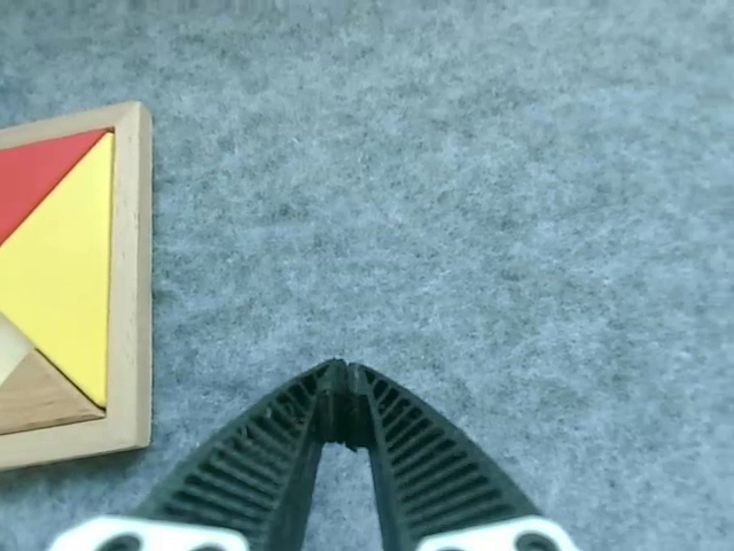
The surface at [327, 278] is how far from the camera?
164 mm, roughly.

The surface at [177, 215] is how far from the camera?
179 mm, roughly.

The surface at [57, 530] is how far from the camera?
151 mm, roughly.

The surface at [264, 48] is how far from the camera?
197 mm, roughly.

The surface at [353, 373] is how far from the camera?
123 mm, roughly.

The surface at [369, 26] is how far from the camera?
194 mm, roughly.

